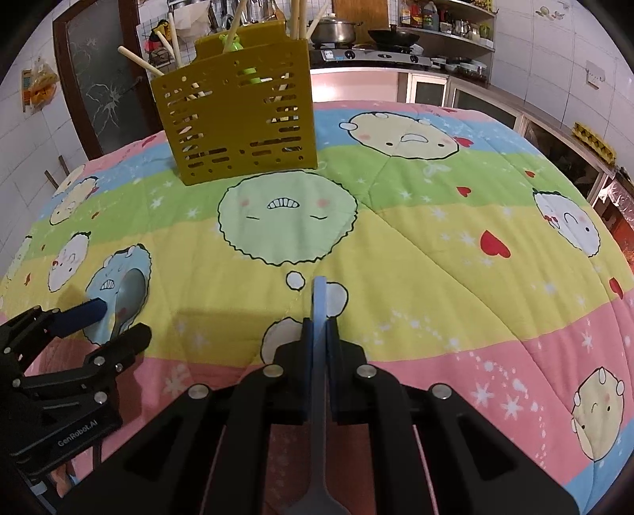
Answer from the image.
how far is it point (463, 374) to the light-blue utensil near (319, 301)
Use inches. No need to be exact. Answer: 4 in
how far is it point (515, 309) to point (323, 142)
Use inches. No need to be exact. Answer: 10 in
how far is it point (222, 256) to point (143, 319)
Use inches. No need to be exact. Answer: 3 in
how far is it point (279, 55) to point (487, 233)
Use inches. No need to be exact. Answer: 9 in
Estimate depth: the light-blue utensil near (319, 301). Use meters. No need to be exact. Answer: 0.13 m
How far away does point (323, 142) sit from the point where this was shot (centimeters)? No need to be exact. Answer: 27 cm
